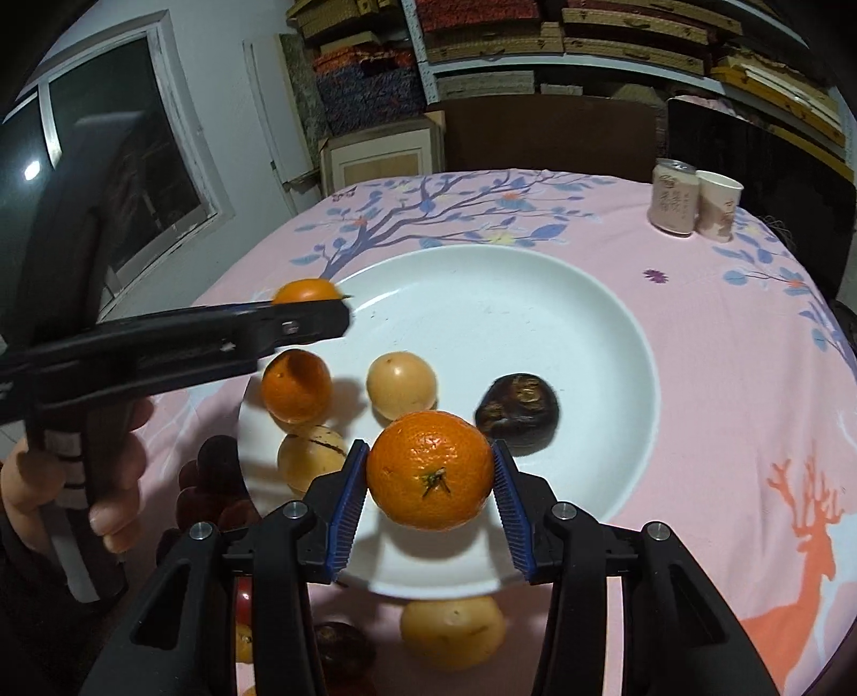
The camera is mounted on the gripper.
Input: would the orange fruit at x=429, y=464 be more than 10 centimeters across
Write 1 for yes and 0 for no.
Output: 0
Input: which is deeper the white oval plate at x=483, y=312 or the pale yellow fruit at x=456, y=634
Output: white oval plate
Input: Which is the more faraway one, the orange fruit at x=429, y=464 or the can at x=670, y=211?
Output: can
